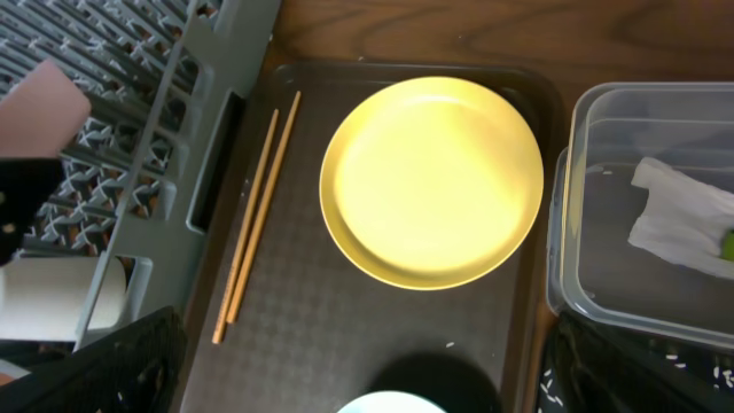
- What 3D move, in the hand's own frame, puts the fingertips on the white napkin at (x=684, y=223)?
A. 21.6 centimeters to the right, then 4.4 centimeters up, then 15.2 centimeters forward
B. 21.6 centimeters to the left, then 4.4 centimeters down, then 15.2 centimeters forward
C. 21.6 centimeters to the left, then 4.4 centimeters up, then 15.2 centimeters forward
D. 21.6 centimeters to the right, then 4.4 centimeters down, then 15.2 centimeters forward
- D
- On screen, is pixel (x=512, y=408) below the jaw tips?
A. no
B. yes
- B
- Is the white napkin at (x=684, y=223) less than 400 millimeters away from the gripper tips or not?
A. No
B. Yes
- B
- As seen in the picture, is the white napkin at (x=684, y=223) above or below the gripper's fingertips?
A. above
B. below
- A
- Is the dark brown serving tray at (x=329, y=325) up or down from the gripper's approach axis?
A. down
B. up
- A
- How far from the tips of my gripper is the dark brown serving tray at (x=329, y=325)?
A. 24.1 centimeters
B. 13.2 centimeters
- A
